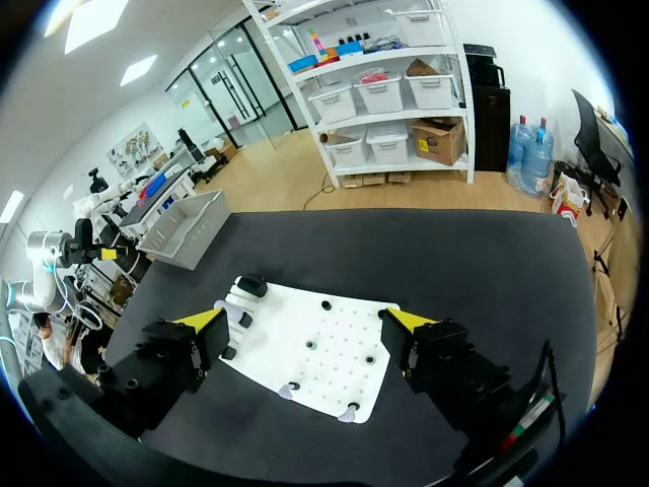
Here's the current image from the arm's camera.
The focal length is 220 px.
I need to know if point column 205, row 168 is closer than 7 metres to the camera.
yes
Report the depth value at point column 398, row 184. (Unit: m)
approx. 1.60 metres
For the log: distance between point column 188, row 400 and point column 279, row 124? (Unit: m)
approx. 4.01 metres
